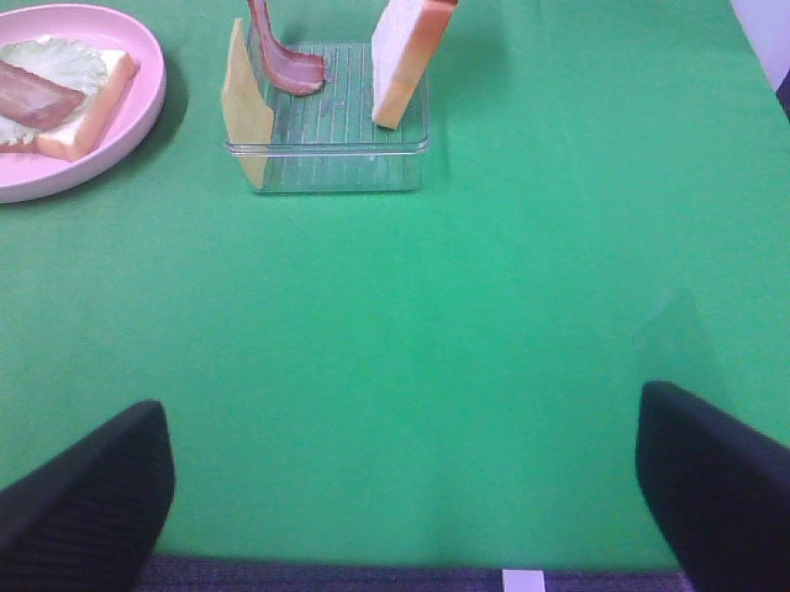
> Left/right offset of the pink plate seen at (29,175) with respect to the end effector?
25.1 centimetres left
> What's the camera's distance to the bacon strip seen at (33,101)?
44.9 centimetres
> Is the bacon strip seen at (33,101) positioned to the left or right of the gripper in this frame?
left
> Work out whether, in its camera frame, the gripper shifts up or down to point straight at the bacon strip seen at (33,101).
up
